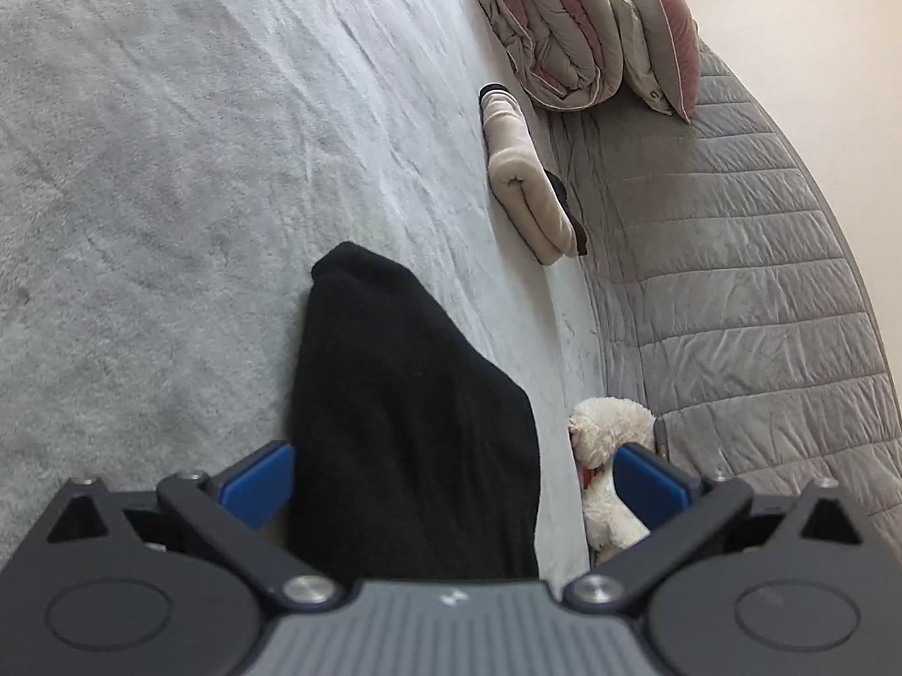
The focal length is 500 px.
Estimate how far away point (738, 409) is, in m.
0.76
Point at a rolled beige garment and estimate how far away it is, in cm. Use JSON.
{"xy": [526, 182], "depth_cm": 52.2}
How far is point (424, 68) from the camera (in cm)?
40.3
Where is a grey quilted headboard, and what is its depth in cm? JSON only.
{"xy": [757, 294], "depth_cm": 85.8}
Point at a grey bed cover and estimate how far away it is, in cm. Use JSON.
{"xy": [130, 162], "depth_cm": 11.9}
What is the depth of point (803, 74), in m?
1.13
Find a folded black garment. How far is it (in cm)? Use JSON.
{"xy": [407, 426], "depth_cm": 18.0}
